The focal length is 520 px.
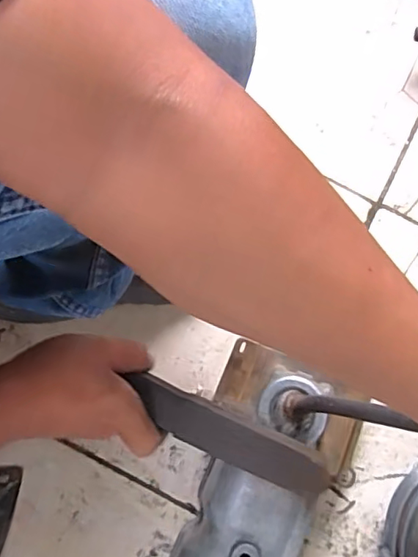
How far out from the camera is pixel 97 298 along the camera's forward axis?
1.694 ft

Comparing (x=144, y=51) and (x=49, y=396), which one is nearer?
(x=144, y=51)

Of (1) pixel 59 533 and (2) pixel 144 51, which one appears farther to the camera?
(1) pixel 59 533

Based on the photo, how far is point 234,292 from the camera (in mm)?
211

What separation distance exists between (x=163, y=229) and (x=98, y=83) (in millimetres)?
57

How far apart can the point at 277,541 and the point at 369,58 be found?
57.1cm

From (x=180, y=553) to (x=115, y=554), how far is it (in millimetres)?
83

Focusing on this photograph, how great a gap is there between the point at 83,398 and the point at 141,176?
216mm

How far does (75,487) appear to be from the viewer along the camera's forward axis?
60.1 cm

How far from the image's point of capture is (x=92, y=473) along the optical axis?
0.603 m

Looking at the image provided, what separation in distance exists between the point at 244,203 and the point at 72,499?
1.640 ft

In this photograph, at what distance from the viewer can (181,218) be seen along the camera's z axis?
0.196 meters

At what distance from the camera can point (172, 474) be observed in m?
0.598

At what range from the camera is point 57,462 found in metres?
0.605

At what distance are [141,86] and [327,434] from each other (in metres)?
0.380

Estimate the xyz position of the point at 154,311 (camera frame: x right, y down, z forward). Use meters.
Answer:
(-0.058, 0.032, 0.627)

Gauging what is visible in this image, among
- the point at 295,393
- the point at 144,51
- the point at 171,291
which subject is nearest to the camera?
the point at 144,51

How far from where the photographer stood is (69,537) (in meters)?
0.595

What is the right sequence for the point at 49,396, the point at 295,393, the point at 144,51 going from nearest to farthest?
the point at 144,51
the point at 49,396
the point at 295,393

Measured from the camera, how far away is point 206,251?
0.664 feet

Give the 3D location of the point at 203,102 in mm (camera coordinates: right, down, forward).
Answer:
(-1, -63, 181)

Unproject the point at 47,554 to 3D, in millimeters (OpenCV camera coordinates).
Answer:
(-152, 267, 593)

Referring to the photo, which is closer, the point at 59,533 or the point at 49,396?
the point at 49,396
